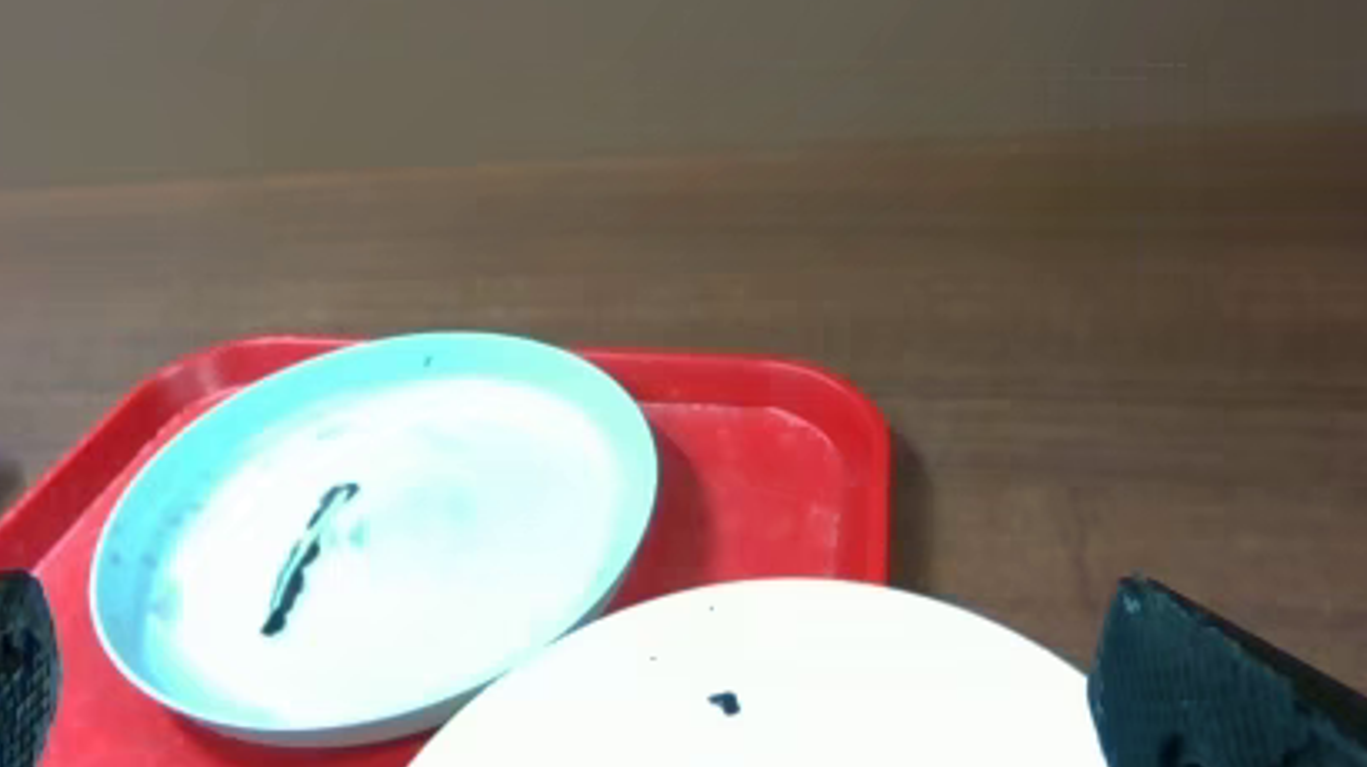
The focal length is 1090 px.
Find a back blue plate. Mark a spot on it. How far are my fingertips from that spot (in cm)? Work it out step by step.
Where the fingertips would meet: pixel (571, 626), depth ≈ 9.5 cm
Back blue plate: pixel (375, 531), depth ≈ 37.3 cm
Ahead = object depth − fingertip depth = 37.3 − 9.5 = 27.8 cm
Right of the fingertips ≈ -6.8 cm
Down from the fingertips ≈ 7.0 cm
Total distance = √(ahead² + right² + down²) = √(27.8² + (-6.8)² + 7.0²) = 29.5 cm
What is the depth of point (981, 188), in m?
0.55
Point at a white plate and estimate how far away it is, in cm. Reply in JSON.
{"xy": [801, 718], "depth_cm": 27.2}
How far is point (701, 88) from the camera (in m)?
0.61
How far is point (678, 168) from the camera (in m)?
0.61
